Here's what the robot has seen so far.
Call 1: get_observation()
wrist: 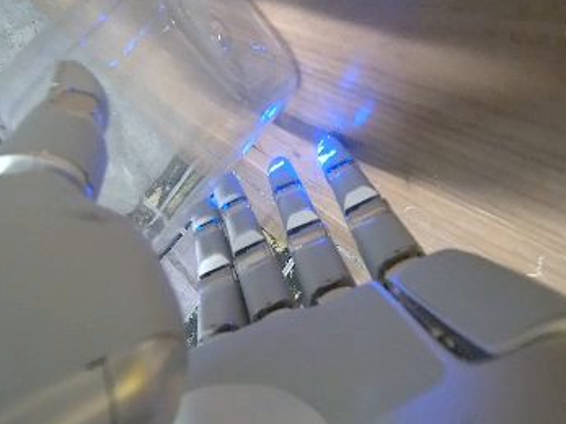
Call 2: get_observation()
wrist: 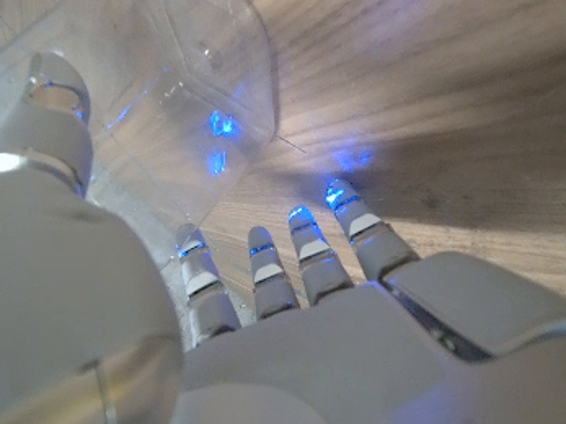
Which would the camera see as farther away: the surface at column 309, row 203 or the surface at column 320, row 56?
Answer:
The surface at column 309, row 203.
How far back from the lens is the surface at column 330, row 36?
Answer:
112 millimetres.
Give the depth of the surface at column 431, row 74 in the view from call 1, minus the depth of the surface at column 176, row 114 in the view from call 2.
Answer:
-68 millimetres.
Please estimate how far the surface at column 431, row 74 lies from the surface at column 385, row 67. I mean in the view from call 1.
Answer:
13 millimetres.
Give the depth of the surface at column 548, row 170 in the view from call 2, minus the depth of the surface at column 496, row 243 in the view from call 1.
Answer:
-27 millimetres.
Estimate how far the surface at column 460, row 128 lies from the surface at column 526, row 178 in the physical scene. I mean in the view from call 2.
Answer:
22 millimetres.
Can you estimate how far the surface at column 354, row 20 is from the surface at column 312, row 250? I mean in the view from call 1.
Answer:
62 millimetres.
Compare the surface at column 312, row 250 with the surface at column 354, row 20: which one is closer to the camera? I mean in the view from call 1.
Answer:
The surface at column 354, row 20.
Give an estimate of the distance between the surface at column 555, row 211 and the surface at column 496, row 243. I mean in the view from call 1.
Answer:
29 millimetres.
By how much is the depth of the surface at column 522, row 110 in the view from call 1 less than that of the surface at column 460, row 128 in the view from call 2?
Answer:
25 millimetres.
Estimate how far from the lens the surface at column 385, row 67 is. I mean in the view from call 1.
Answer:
99 millimetres.
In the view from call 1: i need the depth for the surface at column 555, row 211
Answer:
98 millimetres.
